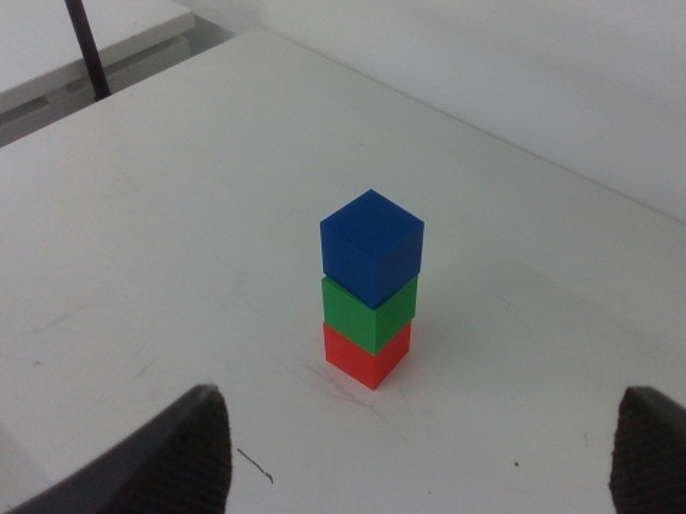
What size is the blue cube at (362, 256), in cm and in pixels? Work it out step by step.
True size ≈ 6.6 cm
Opposite edges: (342, 284), (400, 207)
Size in pixels = sqrt((400 - 342)^2 + (284 - 207)^2) = 96 px
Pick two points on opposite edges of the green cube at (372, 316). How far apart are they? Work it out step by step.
True size ≈ 6.7 cm
Opposite edges: (325, 316), (413, 316)
Size in pixels = 413 - 325 = 88 px
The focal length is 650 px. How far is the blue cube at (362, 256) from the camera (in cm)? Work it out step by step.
Distance = focal length * true size / size in pixels = 650 * 6.6 / 96 = 44.7 cm
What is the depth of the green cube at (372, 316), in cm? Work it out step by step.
Distance = focal length * true size / size in pixels = 650 * 6.7 / 88 = 49.5 cm
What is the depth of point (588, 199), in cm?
68.2
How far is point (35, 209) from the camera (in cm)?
63.8
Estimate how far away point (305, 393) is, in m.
0.512
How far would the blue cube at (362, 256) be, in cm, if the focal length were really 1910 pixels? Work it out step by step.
Distance = focal length * true size / size in pixels = 1910 * 6.6 / 96 = 131.3 cm
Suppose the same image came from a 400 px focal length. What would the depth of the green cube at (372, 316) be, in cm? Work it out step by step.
Distance = focal length * true size / size in pixels = 400 * 6.7 / 88 = 30.5 cm
